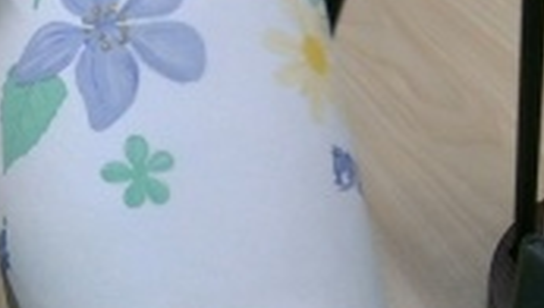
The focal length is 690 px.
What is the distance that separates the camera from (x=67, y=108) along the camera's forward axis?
93 mm

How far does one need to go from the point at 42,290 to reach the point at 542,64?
15.4 centimetres

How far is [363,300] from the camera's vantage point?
9.4 centimetres

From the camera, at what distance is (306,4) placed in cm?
10.6

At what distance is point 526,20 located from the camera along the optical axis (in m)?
0.191

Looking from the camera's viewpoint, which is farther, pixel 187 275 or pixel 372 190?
pixel 372 190

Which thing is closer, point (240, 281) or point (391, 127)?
point (240, 281)

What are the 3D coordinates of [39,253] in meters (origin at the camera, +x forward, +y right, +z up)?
(0.092, -0.033, -0.014)

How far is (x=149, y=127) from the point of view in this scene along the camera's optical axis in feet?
0.296

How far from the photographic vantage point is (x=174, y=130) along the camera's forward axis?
0.090 metres

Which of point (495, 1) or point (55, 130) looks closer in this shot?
point (55, 130)

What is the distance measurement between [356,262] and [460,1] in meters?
0.335

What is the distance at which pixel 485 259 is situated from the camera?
0.252 m

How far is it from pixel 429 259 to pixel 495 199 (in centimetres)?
4.0

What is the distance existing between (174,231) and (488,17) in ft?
1.087

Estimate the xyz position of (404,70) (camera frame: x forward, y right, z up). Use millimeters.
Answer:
(359, 64, 40)

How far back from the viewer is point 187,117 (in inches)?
3.58

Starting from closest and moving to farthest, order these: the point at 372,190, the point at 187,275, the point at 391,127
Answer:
1. the point at 187,275
2. the point at 372,190
3. the point at 391,127

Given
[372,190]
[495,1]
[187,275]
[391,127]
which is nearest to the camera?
[187,275]

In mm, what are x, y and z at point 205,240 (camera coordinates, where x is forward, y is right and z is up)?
(87, -9, -11)

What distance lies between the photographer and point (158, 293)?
0.085 metres

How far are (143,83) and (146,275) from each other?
2.6cm
